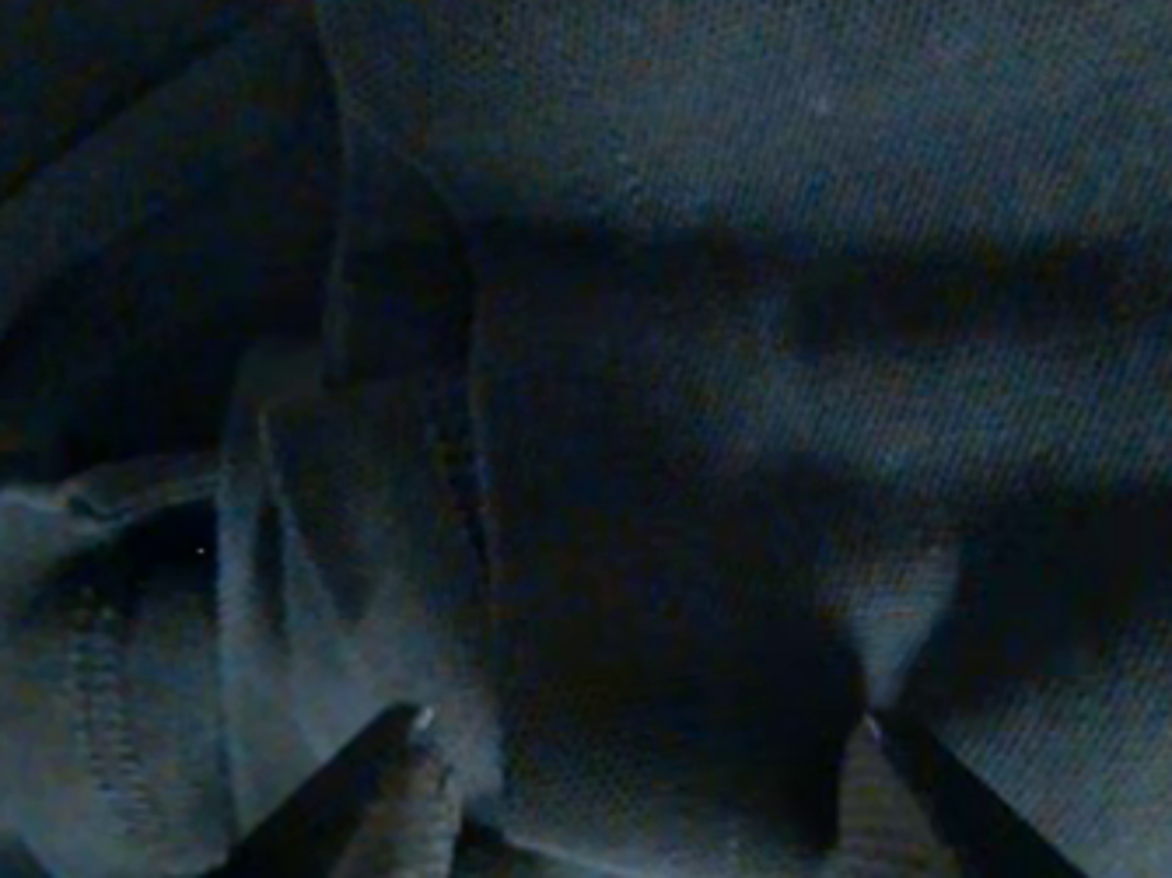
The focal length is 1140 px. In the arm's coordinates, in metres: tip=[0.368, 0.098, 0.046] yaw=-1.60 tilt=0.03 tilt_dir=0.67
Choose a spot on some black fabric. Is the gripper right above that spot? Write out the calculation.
Black fabric: pixel (1037, 323)
Spot straight below the gripper: (638, 754)
Error right in the picture ≈ 0.035 m
Error up in the picture ≈ 0.032 m
Picture right, in the arm's axes = (cos(yaw), sin(yaw)) = (cos(-1.60), sin(-1.60)) = (-0.029, -1.000)
Picture up, in the arm's axes = (-sin(yaw), cos(yaw)) = (1.000, -0.029)
Move = error right · picture right + error up · picture up = 0.035 · (-0.029, -1.000) + 0.032 · (1.000, -0.029) = (0.031, -0.036) m
Target = tip + move = (0.368, 0.098) + (0.031, -0.036) = (0.399, 0.062) m
Length of the move = √(0.031² + (-0.036)²) = 0.048 m
Lined up (within 0.02 m)? 0.048 ≥ 0.02, so no
